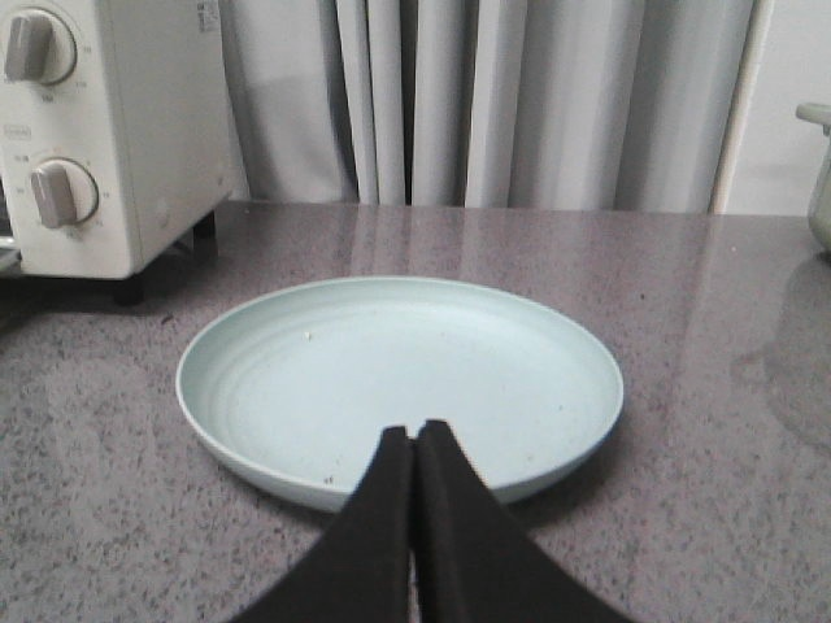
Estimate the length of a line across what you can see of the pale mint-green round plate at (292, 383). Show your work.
Real size ~ 19.2 cm
Edge pixels: (181, 402), (621, 380)
Size in the image = sqrt((621 - 181)**2 + (402 - 380)**2) = 441 px
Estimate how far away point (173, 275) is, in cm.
45.3
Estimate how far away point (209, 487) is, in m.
0.251
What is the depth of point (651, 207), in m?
0.694
